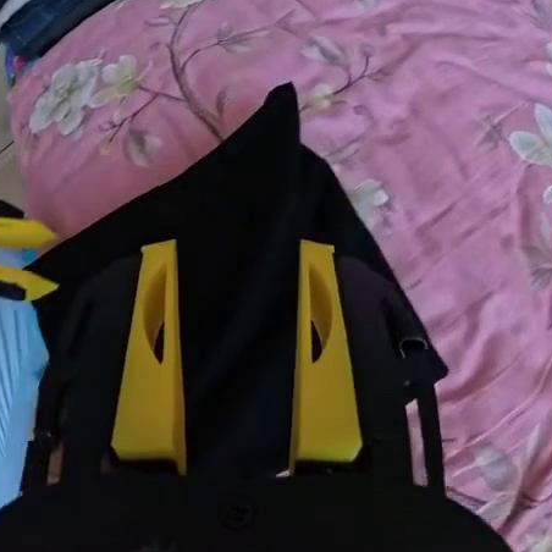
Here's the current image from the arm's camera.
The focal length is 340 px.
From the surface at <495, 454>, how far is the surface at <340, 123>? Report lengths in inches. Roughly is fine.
11 in.

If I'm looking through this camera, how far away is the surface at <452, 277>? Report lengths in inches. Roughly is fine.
9 in.

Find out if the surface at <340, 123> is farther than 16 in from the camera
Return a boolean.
False

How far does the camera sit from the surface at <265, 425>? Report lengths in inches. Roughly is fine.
9 in.

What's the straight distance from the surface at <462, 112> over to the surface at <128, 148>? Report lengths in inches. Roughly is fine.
12 in.

